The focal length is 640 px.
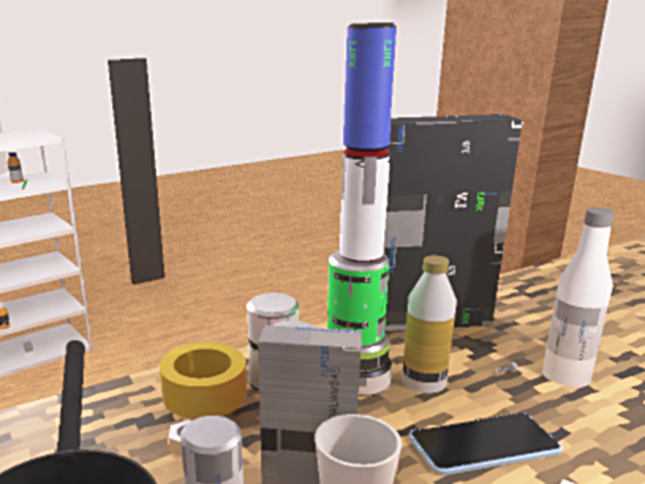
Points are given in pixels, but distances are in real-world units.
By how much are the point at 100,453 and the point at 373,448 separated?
0.258m

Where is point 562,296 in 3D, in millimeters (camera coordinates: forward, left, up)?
(852, -301, -72)

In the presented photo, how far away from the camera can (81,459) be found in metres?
0.557

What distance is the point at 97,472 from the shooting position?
0.562m

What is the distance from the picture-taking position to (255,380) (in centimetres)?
82.1

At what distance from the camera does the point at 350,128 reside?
29.17 inches

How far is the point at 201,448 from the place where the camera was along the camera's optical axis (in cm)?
51.0

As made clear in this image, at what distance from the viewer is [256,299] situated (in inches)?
32.11

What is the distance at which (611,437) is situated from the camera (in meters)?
0.772

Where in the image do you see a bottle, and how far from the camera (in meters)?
(429, 329), 0.815 meters

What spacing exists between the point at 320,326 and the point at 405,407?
0.795 ft

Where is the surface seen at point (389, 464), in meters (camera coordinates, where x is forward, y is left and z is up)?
(0.550, -0.057, -0.193)

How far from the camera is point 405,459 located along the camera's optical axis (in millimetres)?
714

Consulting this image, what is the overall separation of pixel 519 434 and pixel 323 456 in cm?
30.4
